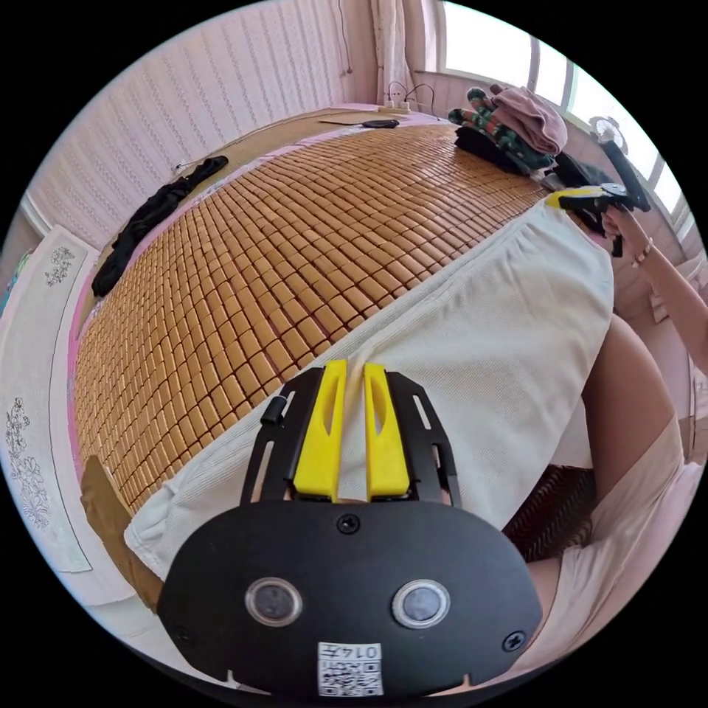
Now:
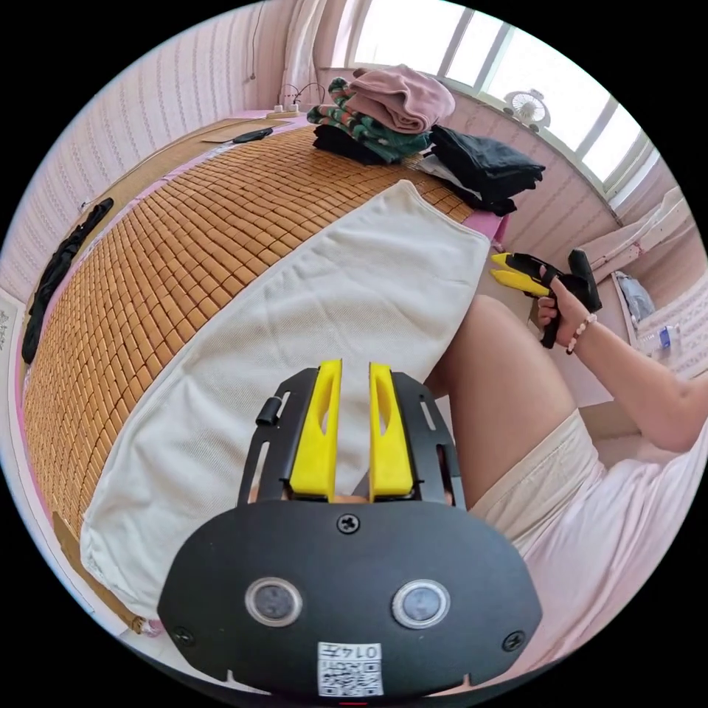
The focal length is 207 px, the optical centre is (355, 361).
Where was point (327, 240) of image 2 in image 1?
[527, 229]
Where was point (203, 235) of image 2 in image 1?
[393, 194]
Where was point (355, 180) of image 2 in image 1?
[506, 184]
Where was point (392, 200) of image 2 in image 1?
[549, 211]
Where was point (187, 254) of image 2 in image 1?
[381, 204]
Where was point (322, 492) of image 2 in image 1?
on the gripper
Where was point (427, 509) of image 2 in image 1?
on the gripper
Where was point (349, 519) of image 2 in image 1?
on the gripper
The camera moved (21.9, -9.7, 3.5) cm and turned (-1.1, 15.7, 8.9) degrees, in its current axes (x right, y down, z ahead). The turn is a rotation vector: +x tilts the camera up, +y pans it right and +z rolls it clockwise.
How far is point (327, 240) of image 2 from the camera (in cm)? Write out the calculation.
Same point in image 1: (527, 229)
Lens distortion: too large to triangulate
Depth ≈ 26.0 cm
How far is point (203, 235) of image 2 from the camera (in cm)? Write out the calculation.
Same point in image 1: (393, 194)
Lens distortion: too large to triangulate
Depth ≈ 28.4 cm
